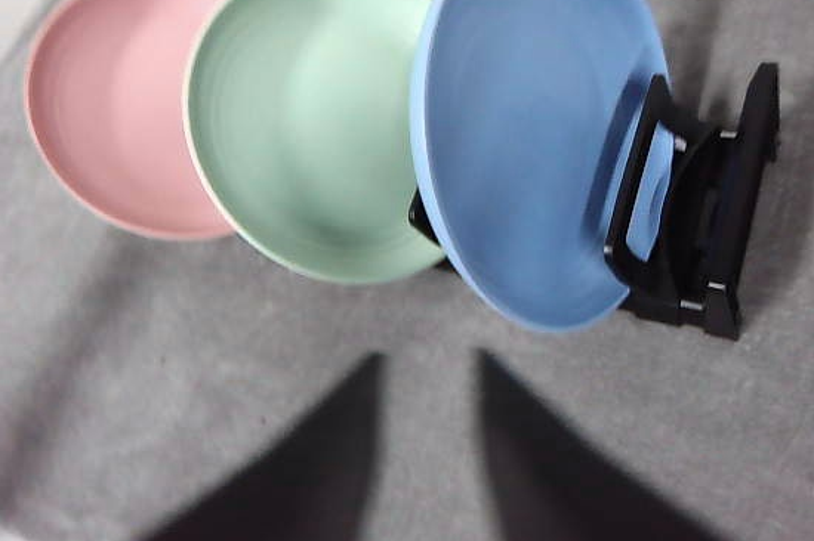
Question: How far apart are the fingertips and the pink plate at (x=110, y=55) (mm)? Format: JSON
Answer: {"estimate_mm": 448}

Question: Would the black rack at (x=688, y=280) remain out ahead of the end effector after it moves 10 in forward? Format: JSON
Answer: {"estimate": false}

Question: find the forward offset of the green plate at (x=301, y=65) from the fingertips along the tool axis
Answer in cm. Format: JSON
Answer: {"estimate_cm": 31.8}

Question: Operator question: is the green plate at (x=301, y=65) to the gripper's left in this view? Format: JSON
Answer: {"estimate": true}

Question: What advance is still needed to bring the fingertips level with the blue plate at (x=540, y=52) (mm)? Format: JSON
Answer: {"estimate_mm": 232}

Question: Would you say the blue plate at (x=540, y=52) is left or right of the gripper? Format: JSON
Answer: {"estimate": "right"}

